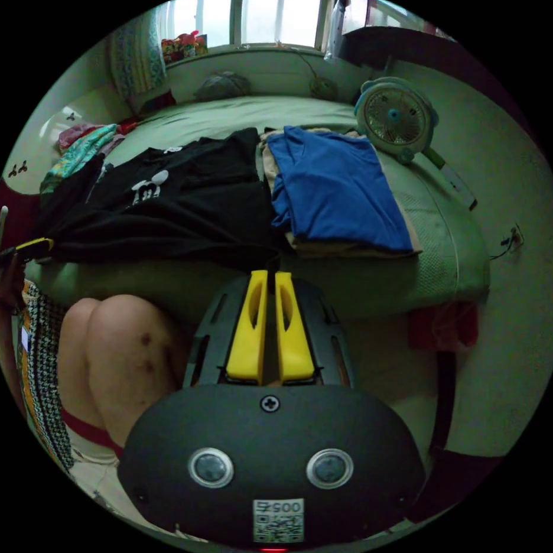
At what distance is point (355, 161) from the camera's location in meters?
0.271

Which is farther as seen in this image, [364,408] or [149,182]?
[149,182]

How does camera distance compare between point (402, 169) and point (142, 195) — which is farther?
point (402, 169)

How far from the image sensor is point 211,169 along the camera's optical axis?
11.78 inches

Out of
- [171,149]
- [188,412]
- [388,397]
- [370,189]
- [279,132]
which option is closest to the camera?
[188,412]

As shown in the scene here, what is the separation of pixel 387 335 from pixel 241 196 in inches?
32.80

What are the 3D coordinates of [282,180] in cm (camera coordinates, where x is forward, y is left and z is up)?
(22.8, -1.0, 14.7)

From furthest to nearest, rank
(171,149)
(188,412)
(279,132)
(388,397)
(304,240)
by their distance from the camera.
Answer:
(388,397)
(171,149)
(279,132)
(304,240)
(188,412)

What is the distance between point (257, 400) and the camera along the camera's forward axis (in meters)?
0.045

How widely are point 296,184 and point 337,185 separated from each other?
6.8 centimetres

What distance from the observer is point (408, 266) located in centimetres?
24.5

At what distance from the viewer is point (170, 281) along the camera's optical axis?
0.705 feet

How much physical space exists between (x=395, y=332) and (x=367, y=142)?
2.621ft

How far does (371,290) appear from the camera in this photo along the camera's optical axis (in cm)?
24.3

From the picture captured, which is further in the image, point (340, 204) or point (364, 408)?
point (340, 204)

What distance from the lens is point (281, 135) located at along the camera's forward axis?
0.283 meters

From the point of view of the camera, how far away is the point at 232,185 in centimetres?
27.4

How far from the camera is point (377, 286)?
9.57 inches

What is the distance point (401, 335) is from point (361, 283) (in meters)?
0.705

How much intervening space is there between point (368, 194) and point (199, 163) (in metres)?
0.366

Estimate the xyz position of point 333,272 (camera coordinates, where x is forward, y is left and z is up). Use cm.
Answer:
(23.5, -8.4, 0.6)

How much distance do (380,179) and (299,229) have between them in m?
0.247

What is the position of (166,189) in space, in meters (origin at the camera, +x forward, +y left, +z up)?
(0.289, 0.243, 0.194)
